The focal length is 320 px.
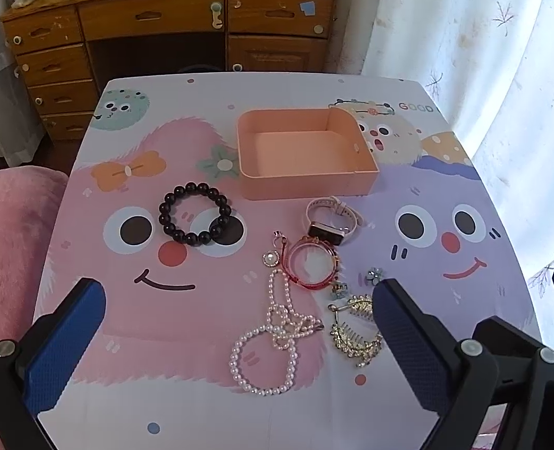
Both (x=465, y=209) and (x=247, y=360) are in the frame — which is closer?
(x=247, y=360)

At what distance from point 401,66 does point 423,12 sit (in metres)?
0.148

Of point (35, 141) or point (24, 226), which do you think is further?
point (35, 141)

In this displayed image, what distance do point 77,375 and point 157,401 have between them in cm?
9.5

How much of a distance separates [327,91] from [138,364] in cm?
54.5

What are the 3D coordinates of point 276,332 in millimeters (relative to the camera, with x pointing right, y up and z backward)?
(1, -115, -329)

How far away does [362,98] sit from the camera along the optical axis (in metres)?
0.572

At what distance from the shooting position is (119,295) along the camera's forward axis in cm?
33.2

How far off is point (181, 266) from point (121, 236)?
3.58 inches

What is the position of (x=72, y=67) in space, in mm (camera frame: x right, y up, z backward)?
(-750, 566, -899)

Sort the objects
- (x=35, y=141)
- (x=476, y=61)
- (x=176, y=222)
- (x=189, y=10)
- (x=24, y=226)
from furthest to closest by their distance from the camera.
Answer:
1. (x=35, y=141)
2. (x=189, y=10)
3. (x=24, y=226)
4. (x=476, y=61)
5. (x=176, y=222)

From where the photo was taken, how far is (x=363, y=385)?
0.310 meters

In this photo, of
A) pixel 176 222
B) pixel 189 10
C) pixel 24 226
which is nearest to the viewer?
pixel 176 222

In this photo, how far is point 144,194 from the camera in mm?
407

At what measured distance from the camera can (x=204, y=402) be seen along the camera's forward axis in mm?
286

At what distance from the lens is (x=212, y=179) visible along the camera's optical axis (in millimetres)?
432

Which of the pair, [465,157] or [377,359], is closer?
[377,359]

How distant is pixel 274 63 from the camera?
39.64 inches

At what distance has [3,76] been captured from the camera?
0.834m

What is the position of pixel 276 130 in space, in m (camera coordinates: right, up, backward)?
(0.000, 0.147, -0.485)

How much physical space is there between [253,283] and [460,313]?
0.895ft

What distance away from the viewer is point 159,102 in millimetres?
511

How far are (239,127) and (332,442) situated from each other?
1.376 feet
